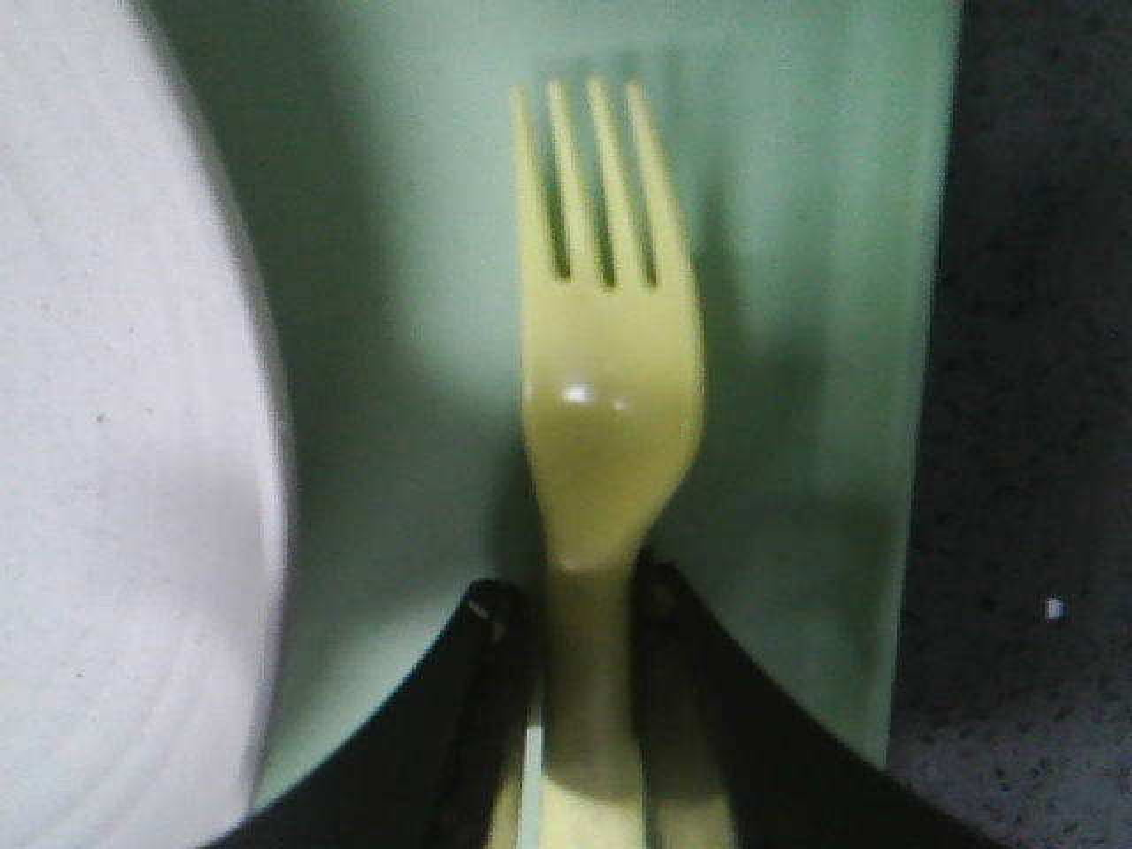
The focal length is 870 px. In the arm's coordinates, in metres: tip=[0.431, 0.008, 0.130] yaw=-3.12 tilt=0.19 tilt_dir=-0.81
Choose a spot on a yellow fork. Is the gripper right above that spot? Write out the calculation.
Yellow fork: at (611, 345)
Going straight down, the gripper lands at: (582, 643)
Offset right in the picture ≈ 0.004 m
Offset up in the picture ≈ 0.040 m
Picture right, in the arm's axes = (cos(yaw), sin(yaw)) = (cos(-3.12), sin(-3.12)) = (-1.000, -0.022)
Picture up, in the arm's axes = (-sin(yaw), cos(yaw)) = (0.022, -1.000)
Move = offset right * picture right + offset up * picture up = 0.004 * (-1.000, -0.022) + 0.040 * (0.022, -1.000) = (-0.003, -0.040) m
Target = tip + move = (0.431, 0.008) + (-0.003, -0.040) = (0.428, -0.032) m
Length of the move = sqrt((-0.003)^2 + (-0.040)^2) = 0.040 m
Lined up (within 0.02 m)? 0.040 >= 0.02, so no
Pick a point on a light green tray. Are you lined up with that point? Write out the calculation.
Light green tray: at (356, 114)
Going straight down, the gripper lands at: (582, 643)
Offset right in the picture ≈ -0.029 m
Offset up in the picture ≈ 0.069 m
Picture right, in the arm's axes = (cos(yaw), sin(yaw)) = (cos(-3.12), sin(-3.12)) = (-1.000, -0.022)
Picture up, in the arm's axes = (-sin(yaw), cos(yaw)) = (0.022, -1.000)
Move = offset right * picture right + offset up * picture up = -0.029 * (-1.000, -0.022) + 0.069 * (0.022, -1.000) = (0.031, -0.068) m
Target = tip + move = (0.431, 0.008) + (0.031, -0.068) = (0.462, -0.060) m
Length of the move = sqrt(0.031^2 + (-0.068)^2) = 0.075 m
Lined up (within 0.02 m)? 0.075 >= 0.02, so no
